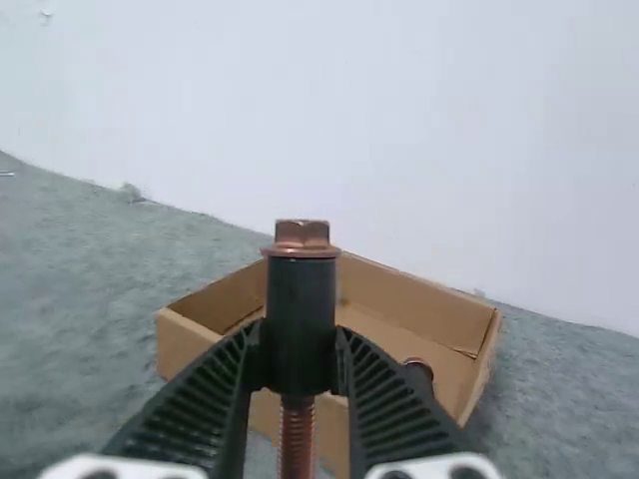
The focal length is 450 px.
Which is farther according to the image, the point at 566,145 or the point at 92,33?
the point at 92,33

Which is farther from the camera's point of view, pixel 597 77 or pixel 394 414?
pixel 597 77

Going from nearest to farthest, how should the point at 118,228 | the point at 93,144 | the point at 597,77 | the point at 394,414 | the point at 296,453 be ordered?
the point at 394,414 < the point at 296,453 < the point at 597,77 < the point at 118,228 < the point at 93,144

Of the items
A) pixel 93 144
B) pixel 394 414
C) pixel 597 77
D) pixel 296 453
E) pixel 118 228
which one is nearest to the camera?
pixel 394 414

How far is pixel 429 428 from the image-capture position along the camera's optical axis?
0.281 ft

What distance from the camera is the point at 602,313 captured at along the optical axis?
0.431 metres

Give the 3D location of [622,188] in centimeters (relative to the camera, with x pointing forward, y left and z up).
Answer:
(39.5, -25.7, 4.6)

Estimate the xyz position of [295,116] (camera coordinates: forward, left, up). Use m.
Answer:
(0.480, 0.036, 0.132)

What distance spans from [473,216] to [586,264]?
0.111 m

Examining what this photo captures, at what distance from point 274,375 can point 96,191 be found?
0.539 meters

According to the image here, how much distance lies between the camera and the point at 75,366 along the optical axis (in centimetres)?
26.8

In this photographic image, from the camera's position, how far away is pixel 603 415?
287 mm

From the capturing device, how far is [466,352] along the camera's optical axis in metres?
0.337

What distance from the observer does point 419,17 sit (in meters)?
0.410

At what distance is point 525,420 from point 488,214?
0.728 ft

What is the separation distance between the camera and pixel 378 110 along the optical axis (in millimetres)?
447

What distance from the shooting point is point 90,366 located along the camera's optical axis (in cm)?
27.1

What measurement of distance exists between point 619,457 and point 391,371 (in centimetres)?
22.7

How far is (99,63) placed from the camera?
1.790 feet

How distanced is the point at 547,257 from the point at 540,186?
7.1 cm

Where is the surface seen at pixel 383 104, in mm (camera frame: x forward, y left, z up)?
(444, -54, 134)

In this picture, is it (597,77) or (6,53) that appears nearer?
(597,77)

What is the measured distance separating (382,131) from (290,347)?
0.367m
